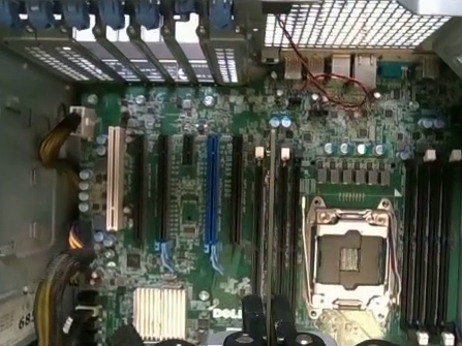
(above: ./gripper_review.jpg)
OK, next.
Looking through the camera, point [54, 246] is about 321 millimetres away.
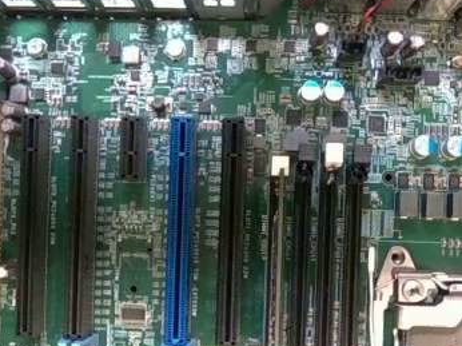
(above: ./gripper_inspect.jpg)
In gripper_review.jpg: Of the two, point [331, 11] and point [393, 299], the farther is point [393, 299].
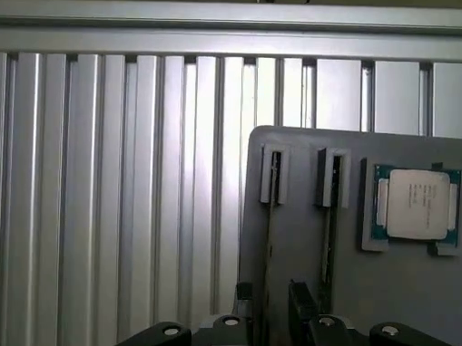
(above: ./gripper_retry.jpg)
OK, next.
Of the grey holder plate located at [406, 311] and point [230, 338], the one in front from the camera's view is point [230, 338].
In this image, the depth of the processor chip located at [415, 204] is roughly 212 millimetres.
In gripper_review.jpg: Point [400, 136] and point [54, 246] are 295 millimetres apart.
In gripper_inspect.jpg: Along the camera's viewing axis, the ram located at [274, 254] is 210 millimetres out.
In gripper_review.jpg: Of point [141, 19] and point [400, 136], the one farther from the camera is point [400, 136].
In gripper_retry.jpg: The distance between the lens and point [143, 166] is 240 millimetres.
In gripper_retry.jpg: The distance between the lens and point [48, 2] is 249 millimetres.
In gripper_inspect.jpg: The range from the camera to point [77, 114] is 221 millimetres.
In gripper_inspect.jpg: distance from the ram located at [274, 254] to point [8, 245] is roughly 111 millimetres
